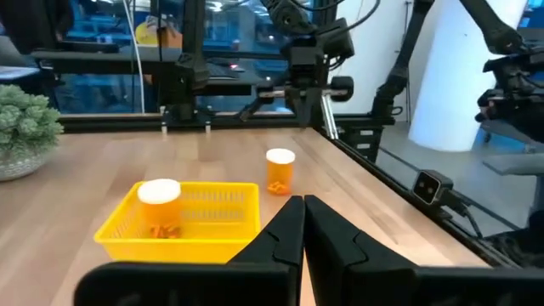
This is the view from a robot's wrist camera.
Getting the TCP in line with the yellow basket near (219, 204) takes 8.3 centimeters to the left and 12.7 centimeters down.
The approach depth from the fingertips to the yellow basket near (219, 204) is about 21.9 centimeters.
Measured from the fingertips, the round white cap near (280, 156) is 32.2 centimeters away.
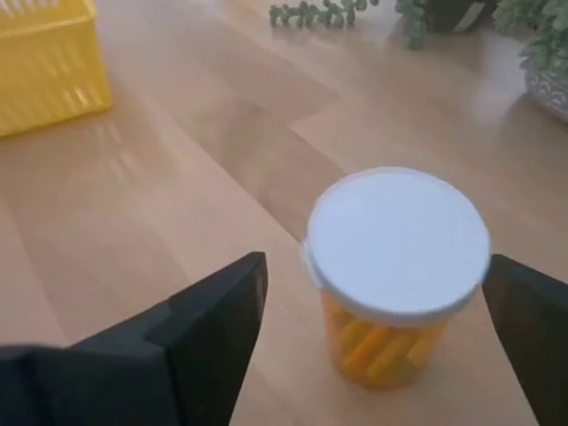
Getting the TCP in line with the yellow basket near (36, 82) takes 17.0 centimeters to the left and 4.9 centimeters up.
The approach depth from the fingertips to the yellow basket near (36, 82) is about 11.5 centimeters.
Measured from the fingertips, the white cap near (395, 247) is 2.0 centimeters away.
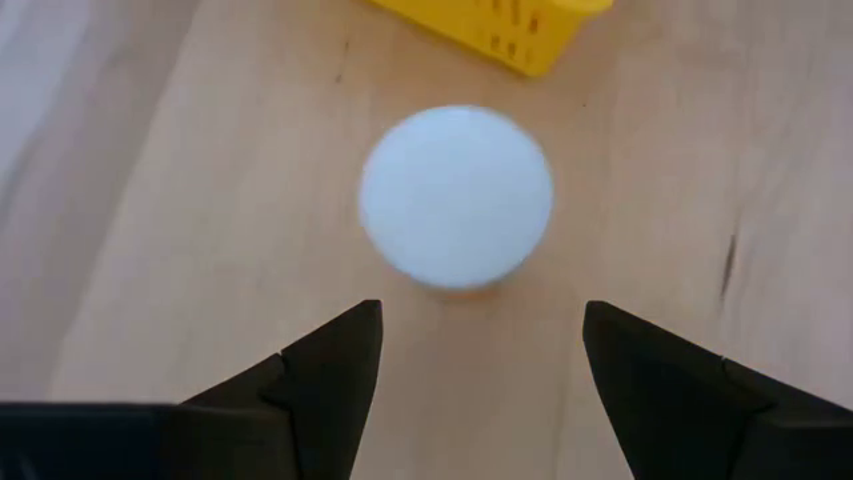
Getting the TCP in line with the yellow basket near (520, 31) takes 2.0 centimeters to the right and 7.3 centimeters up.
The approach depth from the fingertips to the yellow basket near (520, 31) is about 6.5 centimeters.
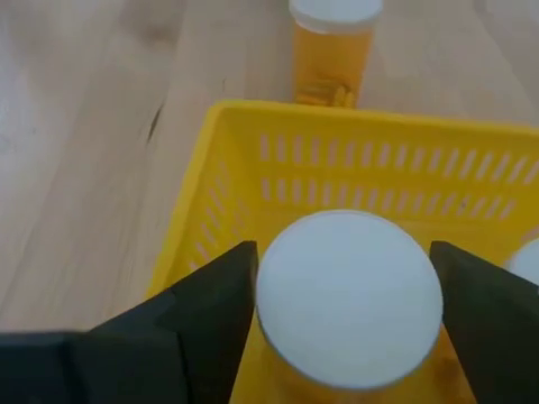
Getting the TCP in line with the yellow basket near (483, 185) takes 6.3 centimeters to the right and 0.6 centimeters up.
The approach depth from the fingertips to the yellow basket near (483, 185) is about 5.6 centimeters.
